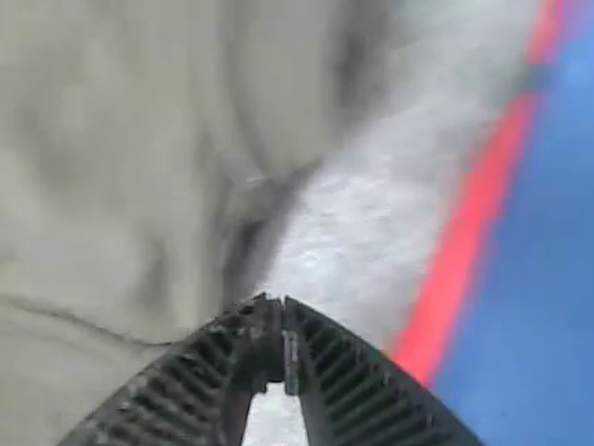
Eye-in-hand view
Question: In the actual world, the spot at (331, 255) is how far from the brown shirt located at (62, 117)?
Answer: ~7.5 cm.

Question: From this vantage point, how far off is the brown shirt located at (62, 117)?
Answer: ~15.4 cm.

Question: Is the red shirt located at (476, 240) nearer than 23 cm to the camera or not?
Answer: Yes.

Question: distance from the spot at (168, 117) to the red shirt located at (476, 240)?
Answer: ~7.8 cm.

